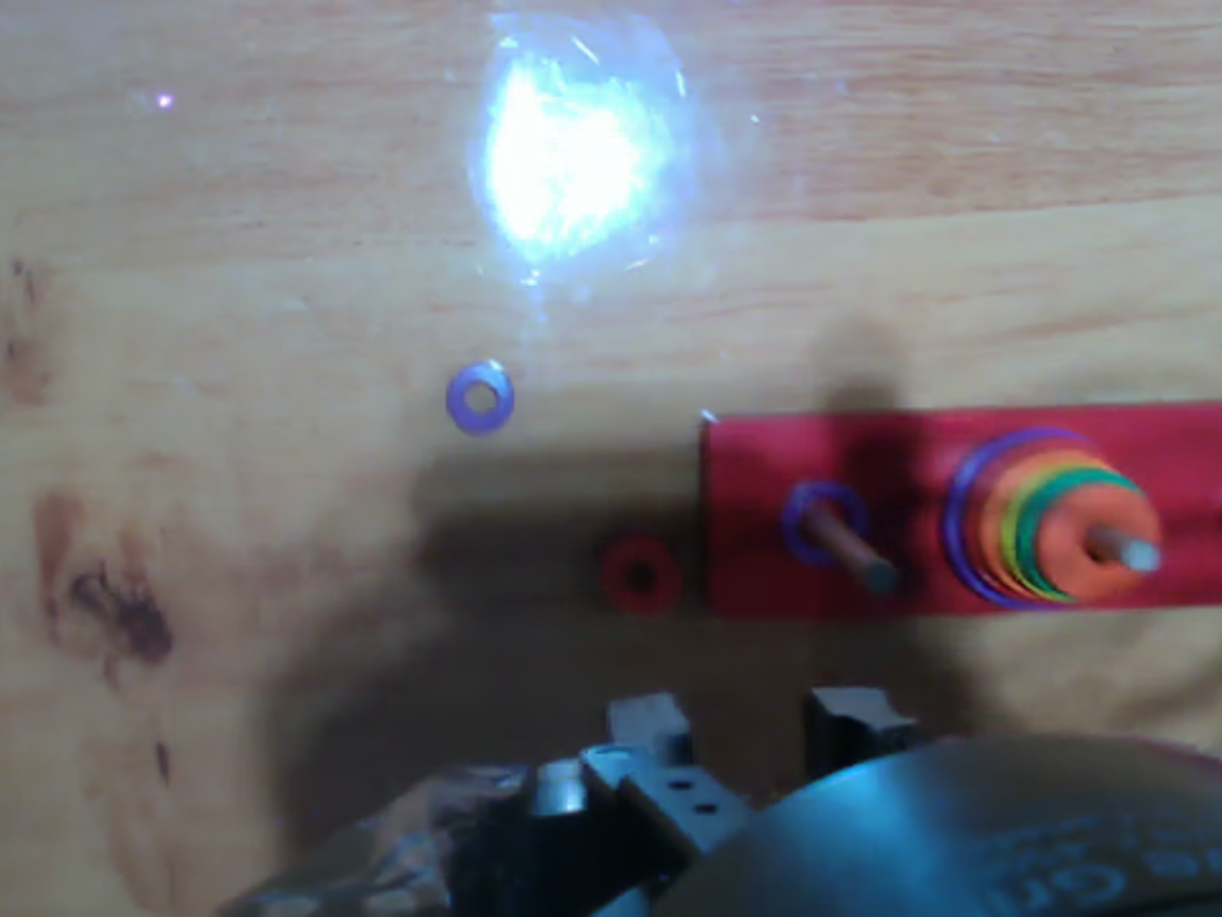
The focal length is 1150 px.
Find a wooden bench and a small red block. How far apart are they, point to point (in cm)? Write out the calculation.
Wooden bench: at (95, 304), depth ≈ 32.4 cm
Small red block: at (640, 571), depth ≈ 33.9 cm
Gap in the image plane ≈ 17.2 cm
Depth gap = 33.9 − 32.4 = 1.5 cm
Total distance = √(gap in the image plane² + depth gap²) = √(17.2² + 1.5²) = 17.3 cm
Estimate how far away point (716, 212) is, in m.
0.323
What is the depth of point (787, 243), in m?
0.325
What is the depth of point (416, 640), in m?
0.342
